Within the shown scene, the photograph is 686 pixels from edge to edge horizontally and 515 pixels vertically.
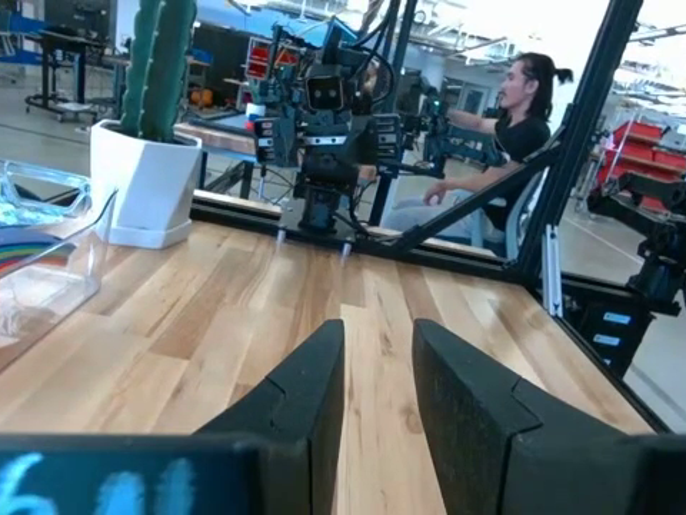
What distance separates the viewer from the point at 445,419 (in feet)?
0.271

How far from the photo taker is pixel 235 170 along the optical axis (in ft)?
8.245

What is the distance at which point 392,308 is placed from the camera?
1.956ft

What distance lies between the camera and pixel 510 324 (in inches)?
24.66

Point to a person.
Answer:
(519, 122)

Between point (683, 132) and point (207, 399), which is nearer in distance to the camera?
point (207, 399)

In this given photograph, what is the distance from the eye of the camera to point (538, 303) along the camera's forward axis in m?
0.722

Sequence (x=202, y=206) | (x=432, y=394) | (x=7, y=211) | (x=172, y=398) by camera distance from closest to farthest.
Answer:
(x=432, y=394)
(x=172, y=398)
(x=7, y=211)
(x=202, y=206)

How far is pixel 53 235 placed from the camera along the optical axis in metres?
0.396

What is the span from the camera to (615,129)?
4.612 metres

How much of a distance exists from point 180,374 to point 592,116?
2.182ft

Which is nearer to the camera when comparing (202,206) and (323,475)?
(323,475)

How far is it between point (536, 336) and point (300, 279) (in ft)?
1.044

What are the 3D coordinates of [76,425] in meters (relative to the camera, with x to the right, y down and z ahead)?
(-0.180, 0.113, 0.308)

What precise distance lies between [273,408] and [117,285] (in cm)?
49.3

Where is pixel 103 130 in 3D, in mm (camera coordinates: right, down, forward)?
(-287, -151, 552)

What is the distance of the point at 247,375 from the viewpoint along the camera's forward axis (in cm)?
39.9

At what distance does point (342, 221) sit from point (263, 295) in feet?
0.948
